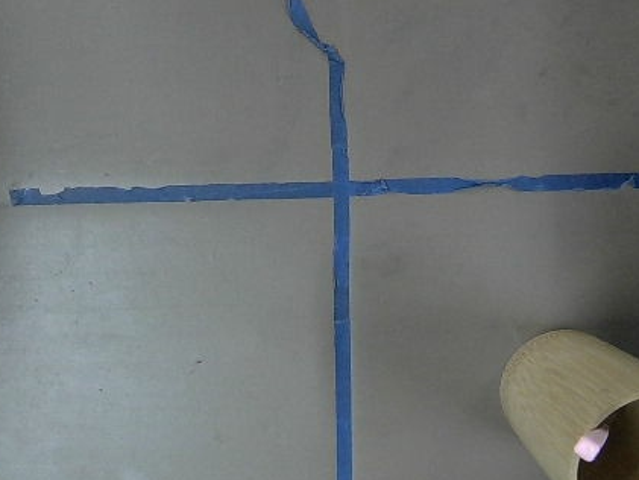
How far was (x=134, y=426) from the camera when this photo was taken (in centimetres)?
45.6

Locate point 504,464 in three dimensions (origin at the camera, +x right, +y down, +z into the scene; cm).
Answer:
(12.1, 14.7, 45.8)

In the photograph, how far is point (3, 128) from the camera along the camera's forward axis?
43.7 centimetres

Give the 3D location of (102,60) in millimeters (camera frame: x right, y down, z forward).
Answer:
(-134, -111, 433)

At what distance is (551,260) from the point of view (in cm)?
44.5

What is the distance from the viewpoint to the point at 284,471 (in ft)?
1.507

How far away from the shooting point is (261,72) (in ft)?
1.423

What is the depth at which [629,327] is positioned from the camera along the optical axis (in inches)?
17.70

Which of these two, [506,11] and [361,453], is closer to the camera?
[506,11]

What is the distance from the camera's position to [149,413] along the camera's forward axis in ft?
1.495

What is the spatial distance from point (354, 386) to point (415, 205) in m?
0.123

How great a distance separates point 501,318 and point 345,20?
0.687 ft

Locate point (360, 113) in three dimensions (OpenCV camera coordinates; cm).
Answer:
(2.5, -7.8, 43.6)

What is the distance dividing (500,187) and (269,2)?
181 mm

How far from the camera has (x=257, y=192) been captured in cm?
44.1

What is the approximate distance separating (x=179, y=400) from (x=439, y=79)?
262mm

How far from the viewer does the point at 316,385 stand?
0.453 meters

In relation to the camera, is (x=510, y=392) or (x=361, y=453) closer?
(x=510, y=392)

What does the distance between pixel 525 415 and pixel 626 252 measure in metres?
0.128

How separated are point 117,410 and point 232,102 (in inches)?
8.41
